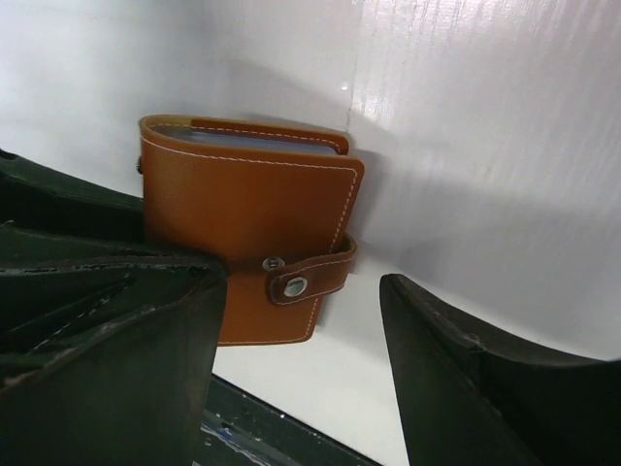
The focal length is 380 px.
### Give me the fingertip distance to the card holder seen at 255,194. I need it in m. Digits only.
0.040

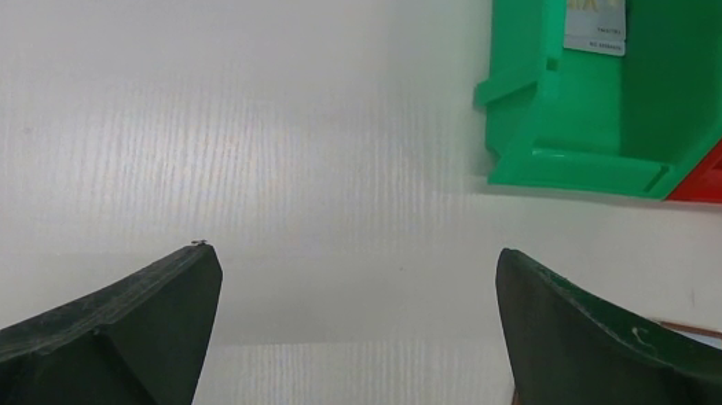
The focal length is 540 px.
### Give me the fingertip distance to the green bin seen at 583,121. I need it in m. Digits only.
0.257

